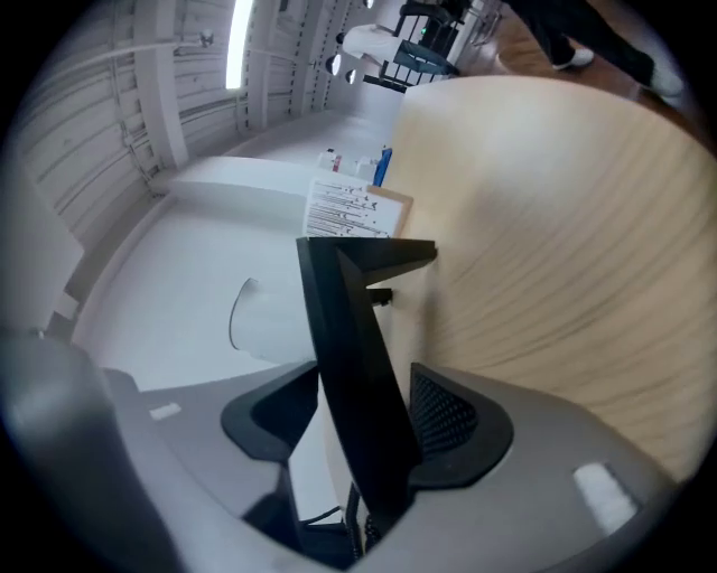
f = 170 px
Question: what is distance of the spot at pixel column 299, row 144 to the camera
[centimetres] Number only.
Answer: 213.9

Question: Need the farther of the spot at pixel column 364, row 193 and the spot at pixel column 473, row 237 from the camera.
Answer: spot at pixel column 364, row 193

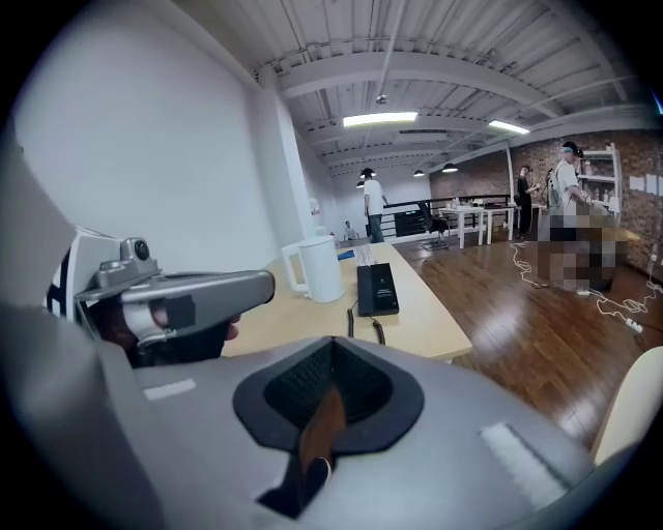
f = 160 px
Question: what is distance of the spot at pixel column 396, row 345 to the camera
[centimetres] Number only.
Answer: 32.1

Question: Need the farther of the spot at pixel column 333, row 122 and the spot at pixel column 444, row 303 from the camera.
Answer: spot at pixel column 333, row 122

